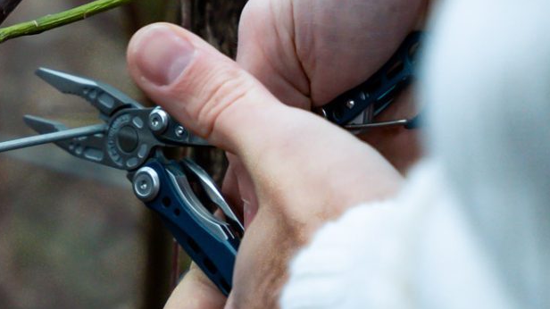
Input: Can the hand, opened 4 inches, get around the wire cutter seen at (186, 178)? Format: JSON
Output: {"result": true}
